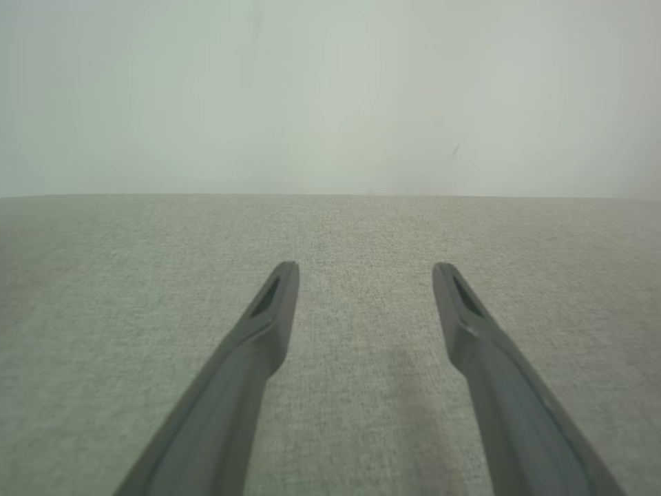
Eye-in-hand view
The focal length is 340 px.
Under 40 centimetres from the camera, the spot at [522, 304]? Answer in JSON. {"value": true}
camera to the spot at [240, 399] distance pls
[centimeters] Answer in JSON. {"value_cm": 7.0}
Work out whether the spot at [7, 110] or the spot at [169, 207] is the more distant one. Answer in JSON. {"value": "spot at [7, 110]"}
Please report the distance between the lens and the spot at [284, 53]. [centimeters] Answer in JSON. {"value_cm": 39.9}
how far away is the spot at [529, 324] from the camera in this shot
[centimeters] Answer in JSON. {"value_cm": 14.7}
